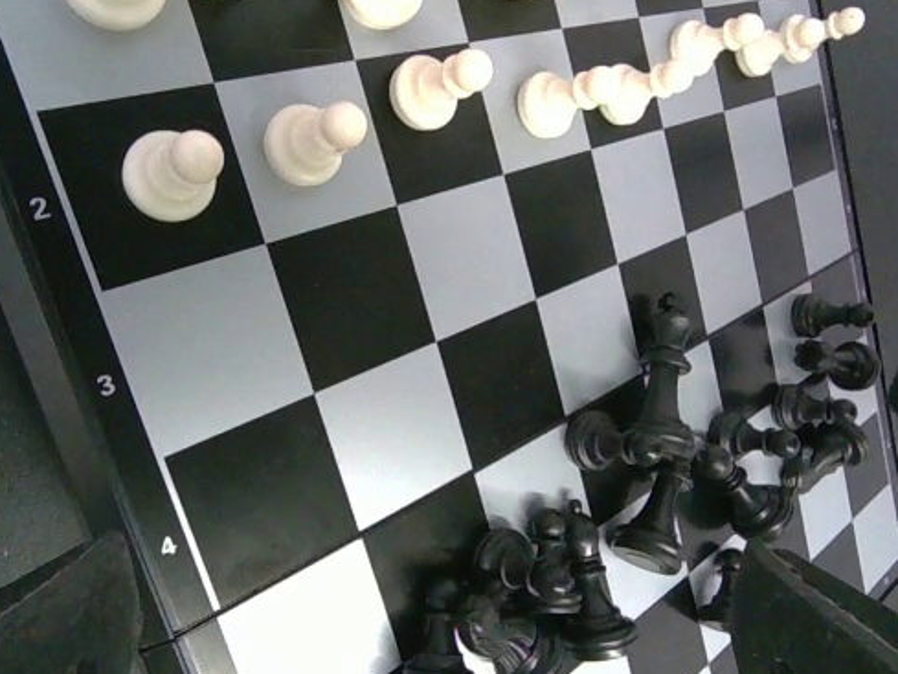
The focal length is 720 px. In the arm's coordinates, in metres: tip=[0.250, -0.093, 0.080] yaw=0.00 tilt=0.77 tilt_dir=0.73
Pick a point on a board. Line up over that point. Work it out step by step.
Board: pixel (329, 377)
Where the gripper would land: (270, 509)
Gap right in the picture ≈ 0.012 m
Gap up in the picture ≈ 0.026 m
Picture right, in the arm's axes = (cos(yaw), sin(yaw)) = (cos(0.00), sin(0.00)) = (1.000, 0.000)
Picture up, in the arm's axes = (-sin(yaw), cos(yaw)) = (0.000, 1.000)
Move = gap right × picture right + gap up × picture up = 0.012 × (1.000, 0.000) + 0.026 × (0.000, 1.000) = (0.012, 0.026) m
New position = tip + move = (0.250, -0.093) + (0.012, 0.026) = (0.262, -0.067) m
Distance to move = √(0.012² + 0.026²) = 0.029 m
Lined up to begin with (within 0.02 m)? 0.029 ≥ 0.02, so no
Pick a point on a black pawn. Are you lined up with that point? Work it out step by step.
Black pawn: pixel (853, 366)
Where the gripper would land: (270, 509)
Gap right in the picture ≈ 0.203 m
Gap up in the picture ≈ 0.029 m
Picture right, in the arm's axes = (cos(yaw), sin(yaw)) = (cos(0.00), sin(0.00)) = (1.000, 0.000)
Picture up, in the arm's axes = (-sin(yaw), cos(yaw)) = (0.000, 1.000)
Move = gap right × picture right + gap up × picture up = 0.203 × (1.000, 0.000) + 0.029 × (0.000, 1.000) = (0.203, 0.029) m
New position = tip + move = (0.250, -0.093) + (0.203, 0.029) = (0.453, -0.064) m
Distance to move = √(0.203² + 0.029²) = 0.205 m
Lined up (within 0.02 m)? 0.205 ≥ 0.02, so no
